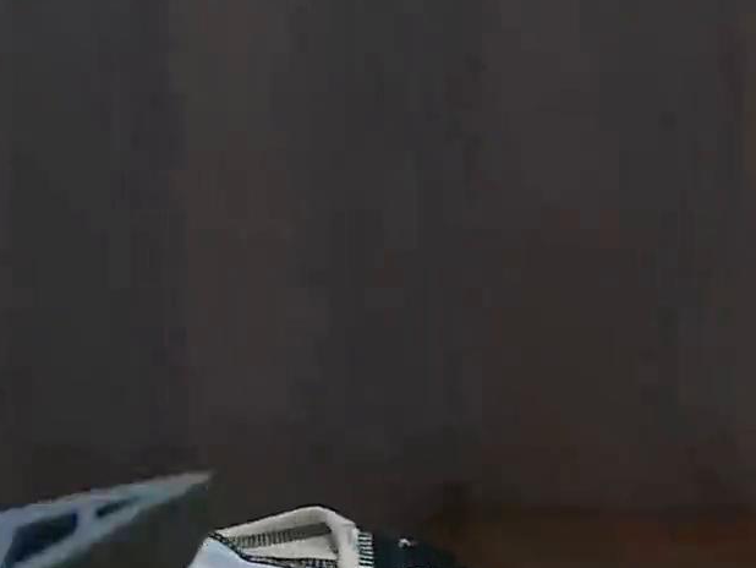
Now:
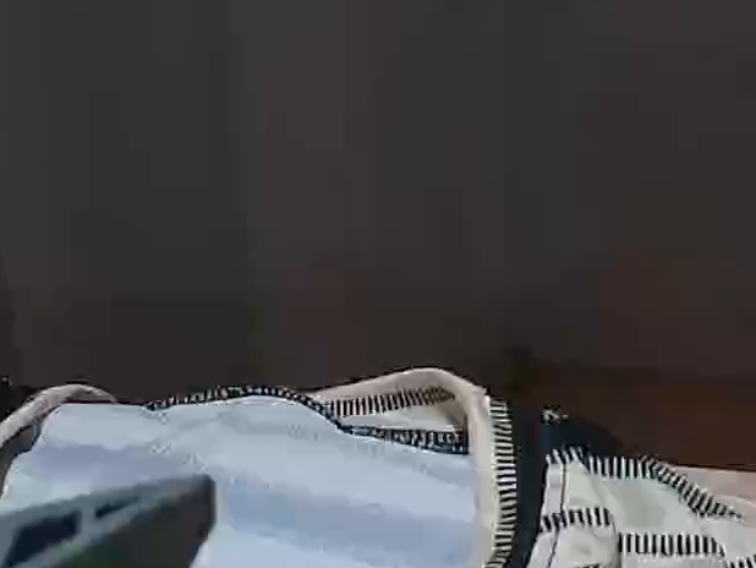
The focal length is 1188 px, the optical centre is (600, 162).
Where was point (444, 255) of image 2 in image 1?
[378, 400]
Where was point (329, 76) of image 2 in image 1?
[269, 236]
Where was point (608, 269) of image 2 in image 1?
[530, 410]
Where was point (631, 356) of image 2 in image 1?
[555, 492]
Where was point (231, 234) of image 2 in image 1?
[179, 384]
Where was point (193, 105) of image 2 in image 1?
[143, 265]
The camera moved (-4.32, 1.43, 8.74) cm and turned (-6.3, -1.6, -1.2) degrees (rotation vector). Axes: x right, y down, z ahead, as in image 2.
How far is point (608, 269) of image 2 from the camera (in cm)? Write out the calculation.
Match in image 1: (530, 410)
Lens distortion: small
Without the rotation = (530, 410) rotated by (6.3, 1.6, 1.2) degrees = (560, 275)
Shift in x = 560 - 608 = -48 px
Pixels from centre = 560 - 600 = -40 px
Depth = (focal length * move right - pixels from centre * move ahead) / shift = (1188 * (-4.32) - (-40) * 8.74) / (-48) = (-5132.16 - (-349.6)) / (-48) = -4782.56 / (-48) = 99.6 cm
